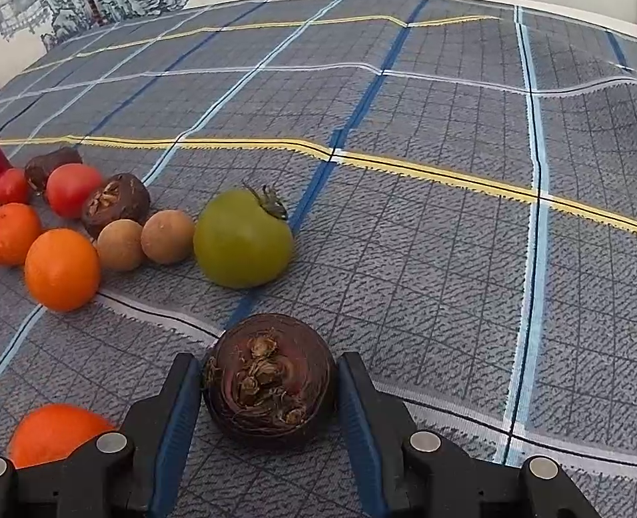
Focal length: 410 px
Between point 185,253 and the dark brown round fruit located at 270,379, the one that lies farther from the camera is point 185,253.
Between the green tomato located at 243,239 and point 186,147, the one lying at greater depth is point 186,147.
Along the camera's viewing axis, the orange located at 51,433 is 0.089m out.
